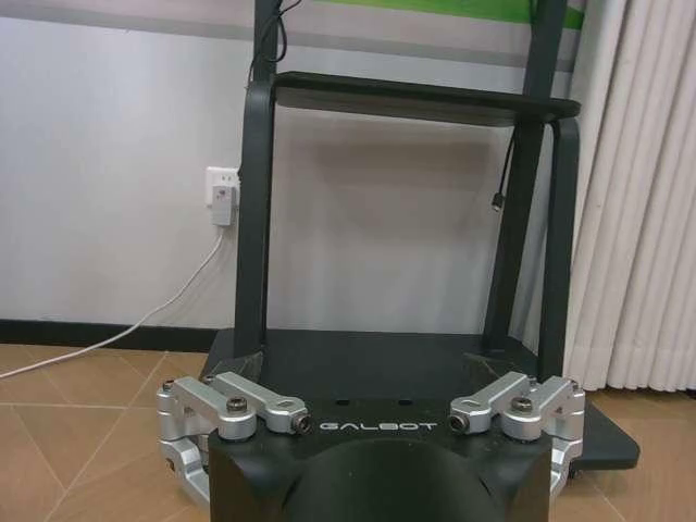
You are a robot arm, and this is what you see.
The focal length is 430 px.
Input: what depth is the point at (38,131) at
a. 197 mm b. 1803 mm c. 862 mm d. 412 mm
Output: c.
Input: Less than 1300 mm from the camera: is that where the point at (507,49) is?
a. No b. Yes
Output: b.
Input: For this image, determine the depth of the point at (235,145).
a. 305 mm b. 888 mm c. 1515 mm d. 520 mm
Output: b.
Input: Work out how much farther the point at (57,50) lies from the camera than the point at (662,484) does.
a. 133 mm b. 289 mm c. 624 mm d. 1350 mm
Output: a.
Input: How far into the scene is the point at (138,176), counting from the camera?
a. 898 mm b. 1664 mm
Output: a.
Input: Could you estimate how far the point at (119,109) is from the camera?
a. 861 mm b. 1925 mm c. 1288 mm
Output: a.
